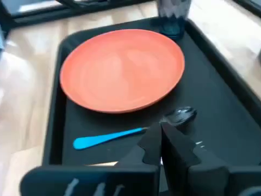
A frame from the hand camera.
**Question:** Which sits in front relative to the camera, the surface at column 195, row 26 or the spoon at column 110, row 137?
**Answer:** the spoon at column 110, row 137

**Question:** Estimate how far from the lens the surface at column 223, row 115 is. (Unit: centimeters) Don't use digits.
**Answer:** twenty-nine centimetres

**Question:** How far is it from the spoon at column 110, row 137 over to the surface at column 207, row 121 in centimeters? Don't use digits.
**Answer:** sixteen centimetres

